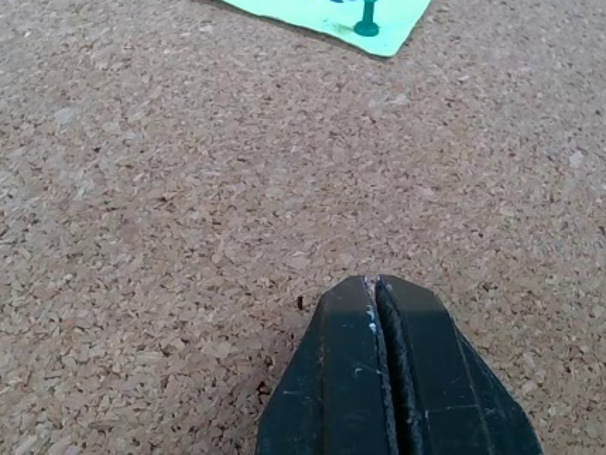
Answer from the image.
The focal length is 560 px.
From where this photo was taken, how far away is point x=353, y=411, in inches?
It's 2.5 inches away.
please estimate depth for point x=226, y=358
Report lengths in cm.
Somewhere near 10.1 centimeters.
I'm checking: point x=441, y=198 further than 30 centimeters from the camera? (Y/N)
N
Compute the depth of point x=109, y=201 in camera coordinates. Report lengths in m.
Roughly 0.121 meters.
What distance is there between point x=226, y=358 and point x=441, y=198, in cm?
Approximately 6.6 centimeters.
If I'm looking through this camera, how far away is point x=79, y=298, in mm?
Around 105 millimeters.
